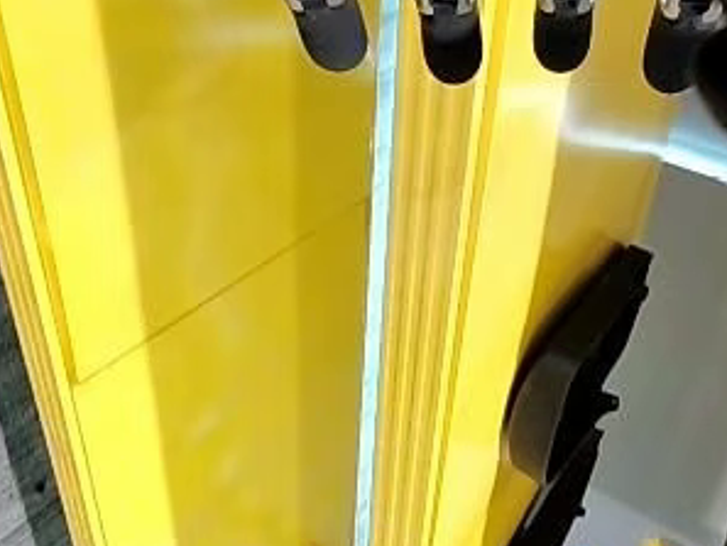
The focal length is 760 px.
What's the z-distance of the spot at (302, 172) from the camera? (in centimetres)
74.5cm.
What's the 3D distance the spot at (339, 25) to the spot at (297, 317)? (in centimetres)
66.7cm.
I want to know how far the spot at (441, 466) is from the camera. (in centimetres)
40.3cm.
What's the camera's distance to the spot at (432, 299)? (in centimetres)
33.8cm.
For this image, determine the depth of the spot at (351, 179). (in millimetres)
815mm.
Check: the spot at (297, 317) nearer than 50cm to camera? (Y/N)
N.
